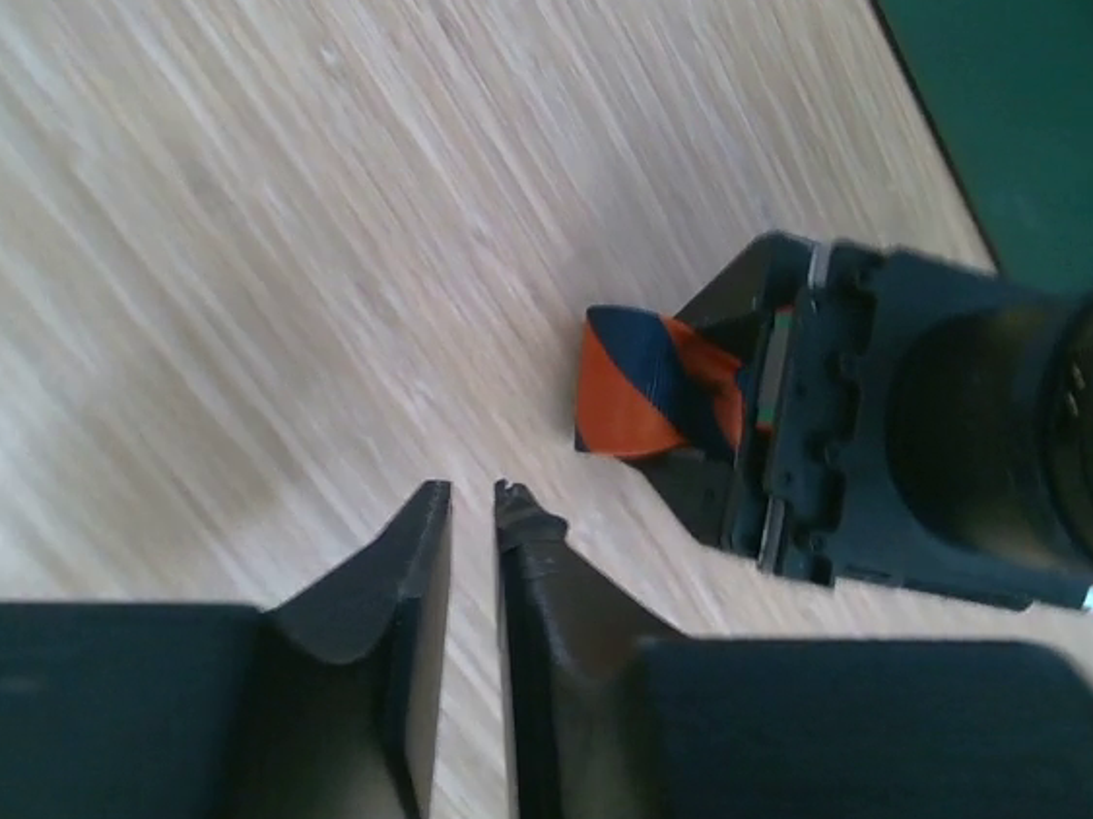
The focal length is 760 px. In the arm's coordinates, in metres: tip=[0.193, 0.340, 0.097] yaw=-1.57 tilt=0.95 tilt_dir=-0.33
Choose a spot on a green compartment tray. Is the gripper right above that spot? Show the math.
Green compartment tray: at (993, 18)
Going straight down, the gripper lands at: (361, 465)
Offset right in the image: about 0.220 m
Offset up in the image: about 0.160 m
Image right, in the arm's axes = (cos(yaw), sin(yaw)) = (cos(-1.57), sin(-1.57)) = (0.001, -1.000)
Image up, in the arm's axes = (-sin(yaw), cos(yaw)) = (1.000, 0.001)
Move = offset right * image right + offset up * image up = 0.220 * (0.001, -1.000) + 0.160 * (1.000, 0.001) = (0.160, -0.220) m
Target = tip + move = (0.193, 0.340) + (0.160, -0.220) = (0.353, 0.120) m
Length of the move = sqrt(0.160^2 + (-0.220)^2) = 0.272 m
Lined up (within 0.02 m)? 0.272 >= 0.02, so no
